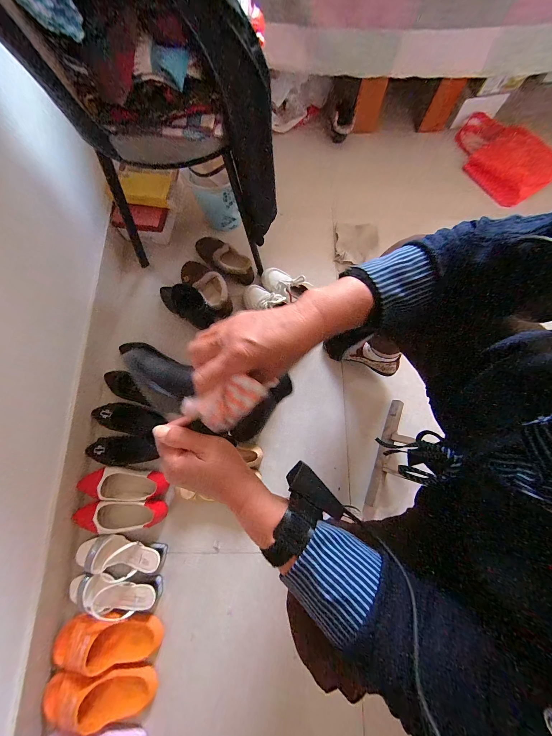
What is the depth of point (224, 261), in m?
0.86
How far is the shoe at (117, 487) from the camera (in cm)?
74.0
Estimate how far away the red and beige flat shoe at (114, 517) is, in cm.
71.2
